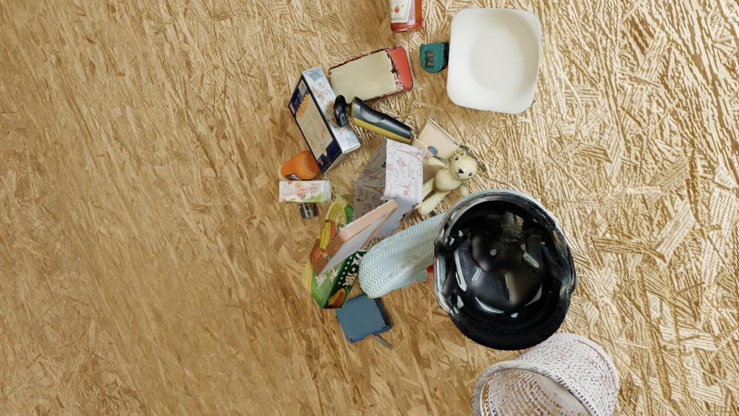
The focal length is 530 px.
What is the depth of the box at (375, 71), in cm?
102.8
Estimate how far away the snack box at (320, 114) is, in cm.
112.4
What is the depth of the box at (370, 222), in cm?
99.3
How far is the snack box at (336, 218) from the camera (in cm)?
118.0
